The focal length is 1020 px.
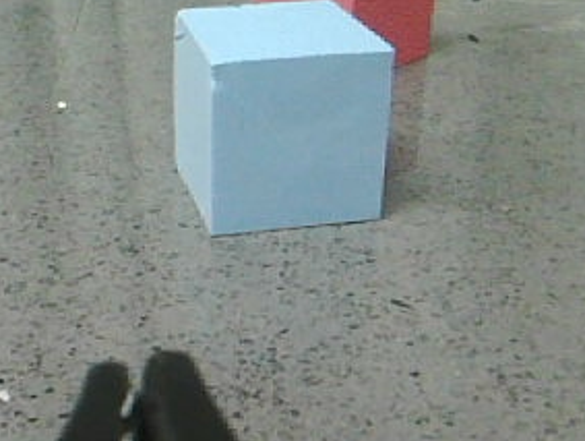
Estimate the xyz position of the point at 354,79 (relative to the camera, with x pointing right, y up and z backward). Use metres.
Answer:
(0.020, 0.045, -0.328)

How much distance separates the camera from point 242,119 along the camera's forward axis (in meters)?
0.323

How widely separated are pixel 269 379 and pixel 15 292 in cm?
8.4

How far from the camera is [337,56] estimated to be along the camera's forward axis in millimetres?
324

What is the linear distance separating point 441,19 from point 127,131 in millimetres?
221

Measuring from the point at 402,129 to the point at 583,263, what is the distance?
0.371ft

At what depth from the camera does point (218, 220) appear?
13.21 inches

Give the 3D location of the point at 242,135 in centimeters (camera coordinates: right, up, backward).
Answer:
(-1.6, 2.7, -32.6)

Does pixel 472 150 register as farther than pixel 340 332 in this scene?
Yes

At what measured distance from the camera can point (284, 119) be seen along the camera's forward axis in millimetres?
327

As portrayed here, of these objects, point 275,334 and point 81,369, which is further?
point 275,334

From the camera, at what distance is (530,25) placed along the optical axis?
21.73 inches

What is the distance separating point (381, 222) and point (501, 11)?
26.4 centimetres

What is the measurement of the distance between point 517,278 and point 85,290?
130mm

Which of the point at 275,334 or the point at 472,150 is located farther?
the point at 472,150

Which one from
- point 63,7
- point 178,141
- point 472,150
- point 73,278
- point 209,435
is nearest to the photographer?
point 209,435

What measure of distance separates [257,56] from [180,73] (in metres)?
0.051

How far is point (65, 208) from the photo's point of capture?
34.8 centimetres

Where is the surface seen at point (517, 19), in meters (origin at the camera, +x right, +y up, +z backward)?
(0.118, 0.107, -0.563)

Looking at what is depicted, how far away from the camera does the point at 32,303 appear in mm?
294

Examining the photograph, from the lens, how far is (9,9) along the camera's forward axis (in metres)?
0.558

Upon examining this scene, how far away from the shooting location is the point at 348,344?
286 mm

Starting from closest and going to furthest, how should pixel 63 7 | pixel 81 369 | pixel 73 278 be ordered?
pixel 81 369
pixel 73 278
pixel 63 7
